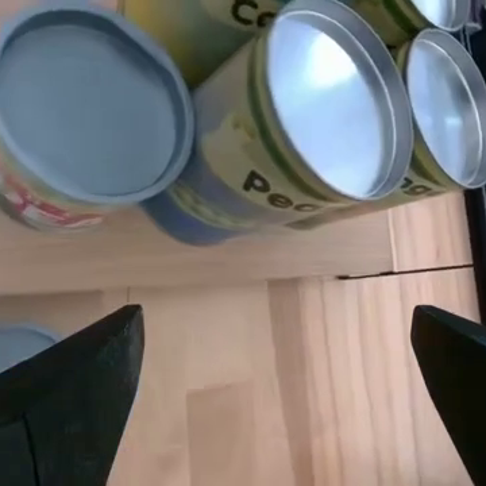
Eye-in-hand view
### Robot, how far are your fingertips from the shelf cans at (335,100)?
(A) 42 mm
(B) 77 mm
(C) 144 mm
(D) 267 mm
B

